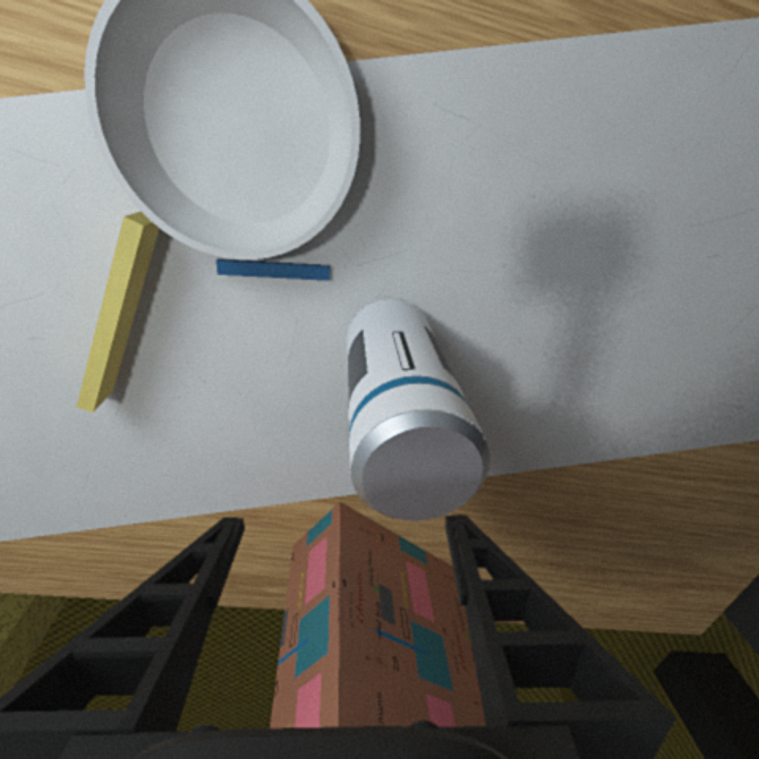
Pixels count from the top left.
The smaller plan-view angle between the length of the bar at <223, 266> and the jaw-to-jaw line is 4°.
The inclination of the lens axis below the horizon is 61°.
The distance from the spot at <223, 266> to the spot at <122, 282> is 2 in.
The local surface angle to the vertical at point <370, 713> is 0°.
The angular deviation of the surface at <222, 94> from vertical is 90°.
